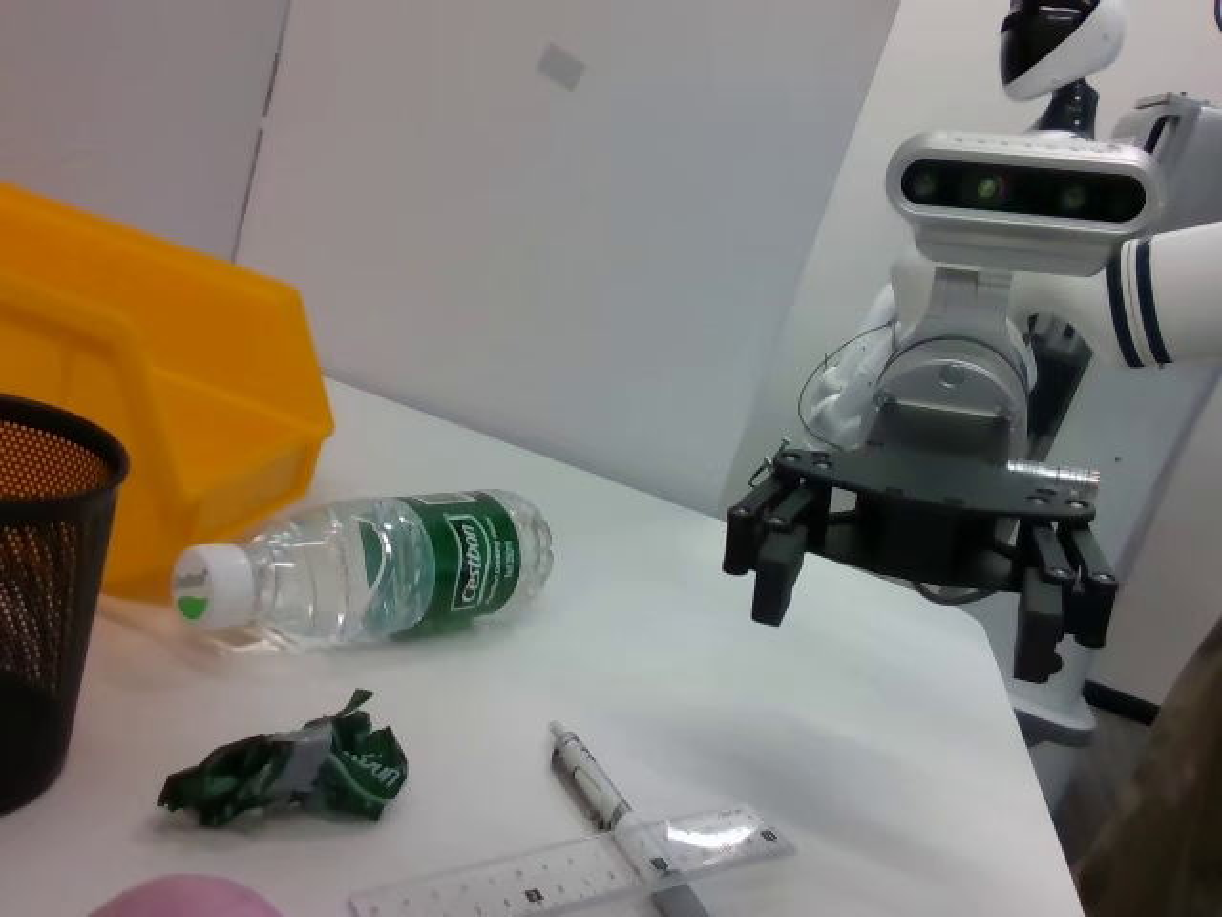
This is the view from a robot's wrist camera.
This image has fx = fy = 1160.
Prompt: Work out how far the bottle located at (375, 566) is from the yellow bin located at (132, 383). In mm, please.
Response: 117 mm

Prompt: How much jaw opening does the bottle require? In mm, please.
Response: 62 mm

